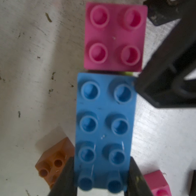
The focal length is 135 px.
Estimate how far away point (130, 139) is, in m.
0.080
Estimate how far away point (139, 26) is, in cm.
6.6
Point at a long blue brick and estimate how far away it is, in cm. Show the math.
Location: (104, 121)
Opposite edges: (75, 131), (132, 134)
Size in the image = √((132 - 75)² + (134 - 131)²) = 57 px
Real size ≈ 3.4 cm
Distance from the camera = focal length × real size / size in the image = 135 × 3.4 / 57 = 8.1 cm
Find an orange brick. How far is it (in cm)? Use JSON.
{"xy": [52, 161], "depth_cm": 12.2}
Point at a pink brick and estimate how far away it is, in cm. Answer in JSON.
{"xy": [115, 36], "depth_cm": 6.9}
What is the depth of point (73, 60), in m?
0.128
